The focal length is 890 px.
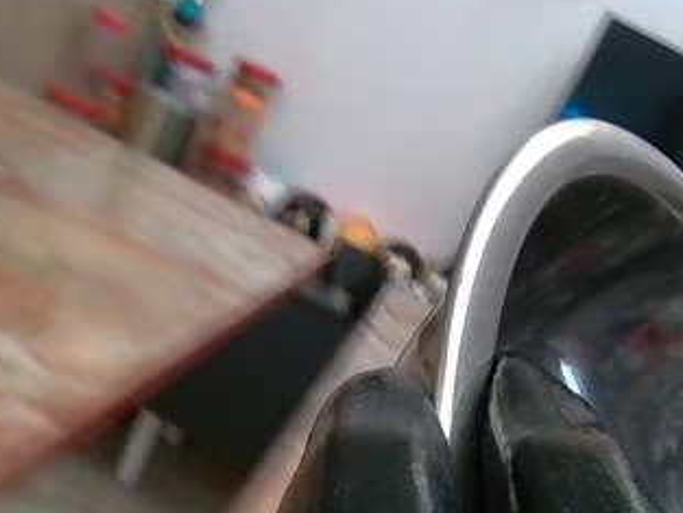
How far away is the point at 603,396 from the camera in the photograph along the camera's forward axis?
0.18m

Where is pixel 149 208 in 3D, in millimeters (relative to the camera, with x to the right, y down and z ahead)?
(-206, -49, 961)

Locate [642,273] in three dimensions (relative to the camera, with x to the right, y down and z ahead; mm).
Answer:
(61, 4, 177)

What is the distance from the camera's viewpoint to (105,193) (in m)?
0.94

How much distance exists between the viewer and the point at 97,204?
0.89 m

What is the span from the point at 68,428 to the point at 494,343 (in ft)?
1.35

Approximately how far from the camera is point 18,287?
1.987ft

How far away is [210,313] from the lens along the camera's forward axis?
73.6 cm

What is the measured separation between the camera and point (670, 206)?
0.555 feet

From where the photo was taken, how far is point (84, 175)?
37.68 inches

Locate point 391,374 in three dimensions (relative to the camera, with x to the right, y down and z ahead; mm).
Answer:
(5, 12, 88)

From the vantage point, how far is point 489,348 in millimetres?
94

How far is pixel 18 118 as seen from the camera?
3.475 feet
